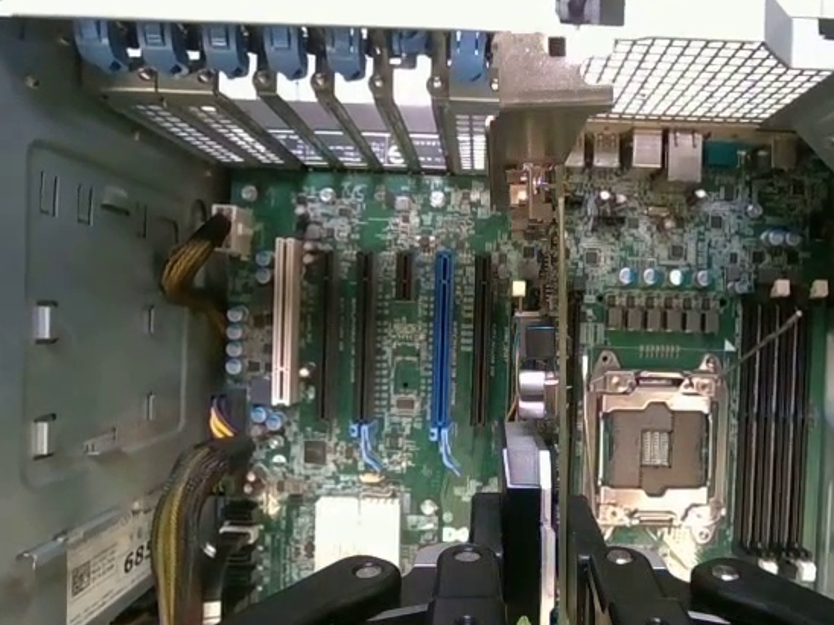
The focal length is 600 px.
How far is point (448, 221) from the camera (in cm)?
31.8
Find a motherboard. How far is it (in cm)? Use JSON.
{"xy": [381, 292], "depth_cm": 31.7}
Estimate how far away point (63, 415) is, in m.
0.208
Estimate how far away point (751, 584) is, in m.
0.106
